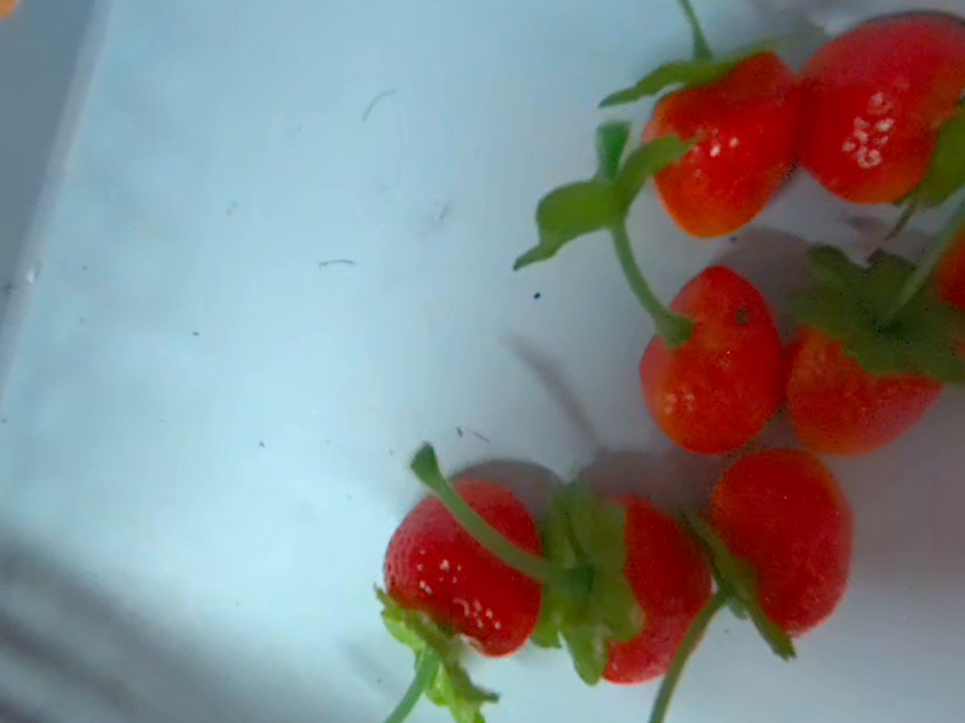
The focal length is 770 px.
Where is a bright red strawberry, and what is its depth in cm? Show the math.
Location: (715, 375)
Edge pixels: (675, 444), (760, 292)
Apparent span = √((760 − 675)² + (444 − 292)²) = 174 px
Real span ≈ 2.5 cm
Distance = focal length × real span ÷ apparent span = 770 × 2.5 ÷ 174 = 11.1 cm
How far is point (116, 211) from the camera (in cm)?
13.5
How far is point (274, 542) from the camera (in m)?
0.14
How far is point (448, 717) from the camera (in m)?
0.14
